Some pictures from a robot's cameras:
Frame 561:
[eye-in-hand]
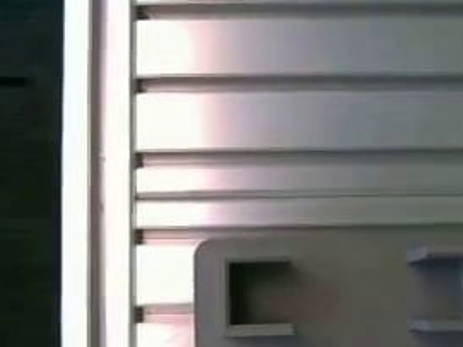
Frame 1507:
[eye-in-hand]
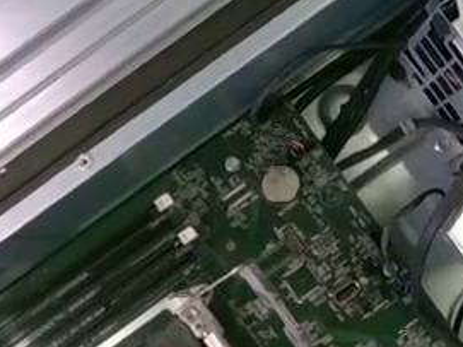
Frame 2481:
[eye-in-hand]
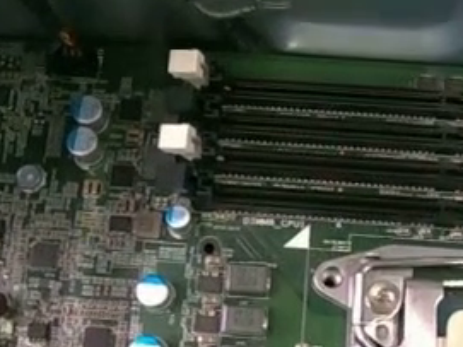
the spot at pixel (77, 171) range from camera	18.7cm
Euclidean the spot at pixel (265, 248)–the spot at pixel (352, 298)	2.6cm
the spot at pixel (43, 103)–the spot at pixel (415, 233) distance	10.8cm
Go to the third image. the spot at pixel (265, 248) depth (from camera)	17.7cm
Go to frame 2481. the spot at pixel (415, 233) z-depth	17.5cm
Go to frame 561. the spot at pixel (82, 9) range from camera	37.4cm
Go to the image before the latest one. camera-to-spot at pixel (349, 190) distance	36.1cm
